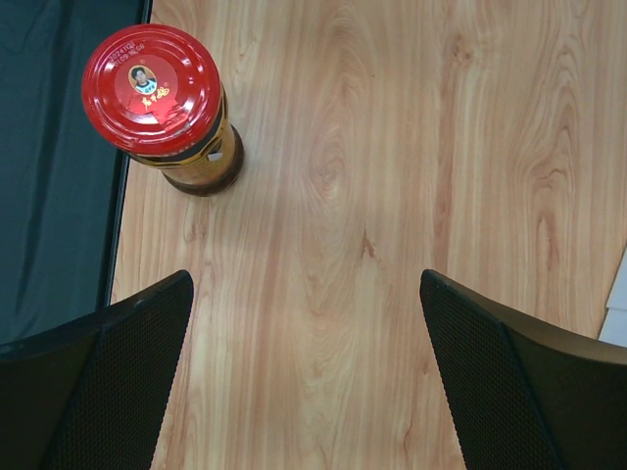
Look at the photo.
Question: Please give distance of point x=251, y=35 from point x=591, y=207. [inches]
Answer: 13 in.

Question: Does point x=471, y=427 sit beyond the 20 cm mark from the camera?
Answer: No.

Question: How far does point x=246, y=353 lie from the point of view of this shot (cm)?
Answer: 30 cm.

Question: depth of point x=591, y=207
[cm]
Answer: 33 cm.

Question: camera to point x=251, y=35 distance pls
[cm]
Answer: 33 cm.

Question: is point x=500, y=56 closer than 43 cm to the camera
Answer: Yes.

